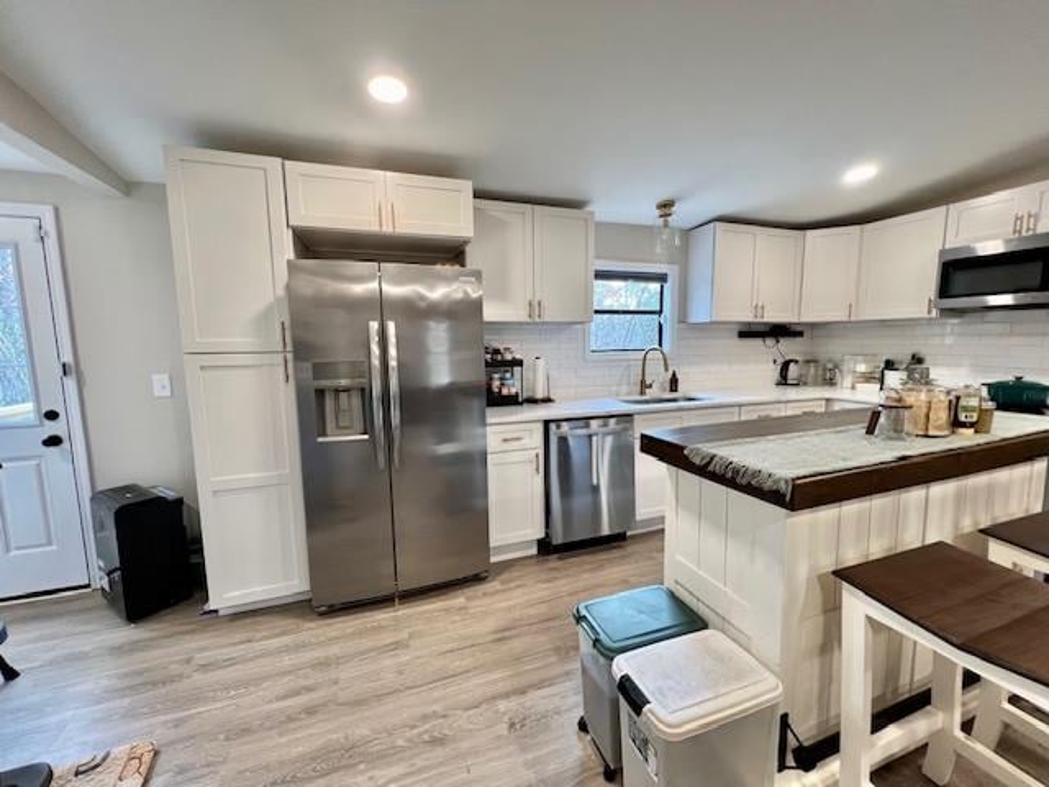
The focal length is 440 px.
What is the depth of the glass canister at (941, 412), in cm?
152.8
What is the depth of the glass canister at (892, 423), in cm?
151.9
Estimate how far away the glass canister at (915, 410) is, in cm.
154.0
